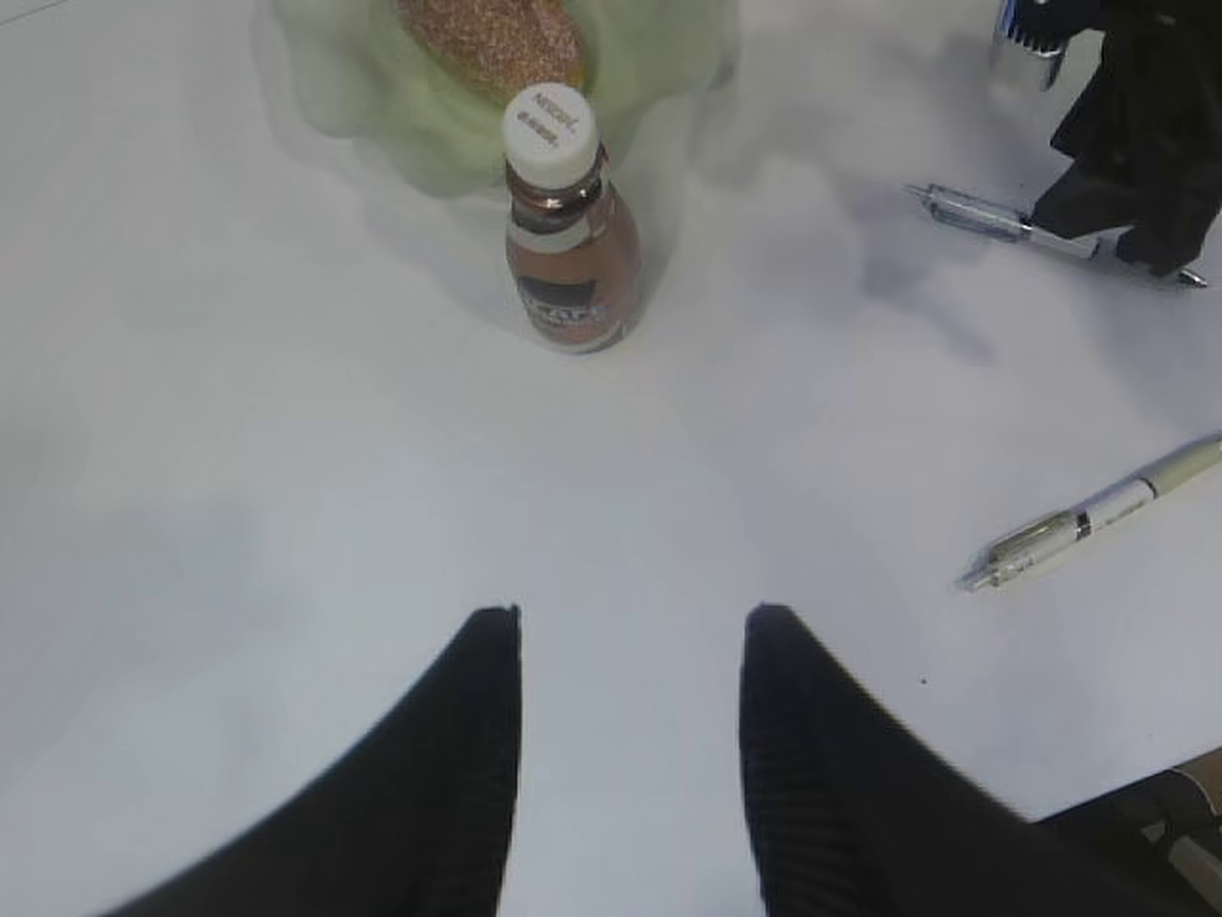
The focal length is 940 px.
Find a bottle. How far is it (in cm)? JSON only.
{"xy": [569, 239], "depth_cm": 35.7}
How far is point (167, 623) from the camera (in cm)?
44.4
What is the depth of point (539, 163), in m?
0.314
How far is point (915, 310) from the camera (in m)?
0.460
